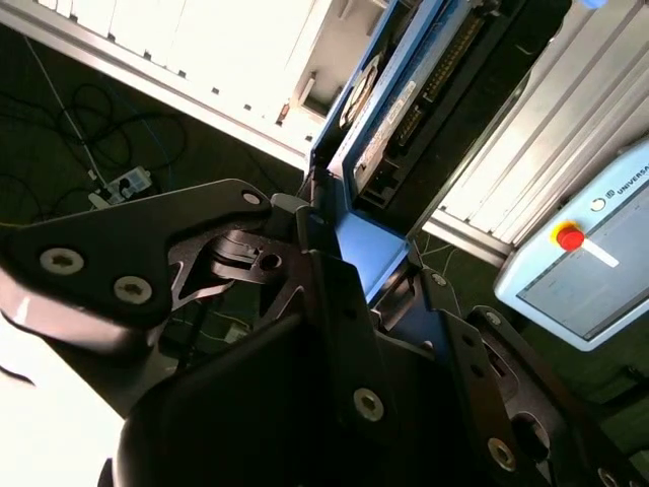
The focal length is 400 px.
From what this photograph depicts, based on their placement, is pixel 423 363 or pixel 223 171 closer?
pixel 423 363

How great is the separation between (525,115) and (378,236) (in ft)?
1.422

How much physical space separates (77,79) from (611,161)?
1.388 m

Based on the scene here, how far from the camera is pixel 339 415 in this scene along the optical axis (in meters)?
0.062

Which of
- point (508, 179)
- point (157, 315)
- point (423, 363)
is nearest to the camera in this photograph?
point (157, 315)

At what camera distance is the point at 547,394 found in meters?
0.100

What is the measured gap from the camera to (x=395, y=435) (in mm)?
65

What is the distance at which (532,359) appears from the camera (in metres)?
0.111

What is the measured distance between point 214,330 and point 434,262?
96.0 centimetres

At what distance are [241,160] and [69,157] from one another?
1.898 feet

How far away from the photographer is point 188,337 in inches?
64.79

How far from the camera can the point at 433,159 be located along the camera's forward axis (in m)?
0.121

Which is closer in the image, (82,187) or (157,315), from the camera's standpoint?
(157,315)

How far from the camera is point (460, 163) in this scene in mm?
121

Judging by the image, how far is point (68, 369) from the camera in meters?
0.062

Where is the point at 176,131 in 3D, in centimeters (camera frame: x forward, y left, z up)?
(130.1, 47.5, 35.8)

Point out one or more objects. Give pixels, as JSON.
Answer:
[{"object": "disk", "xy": [397, 107]}]

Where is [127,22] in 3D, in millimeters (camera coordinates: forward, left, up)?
(420, 207, 231)
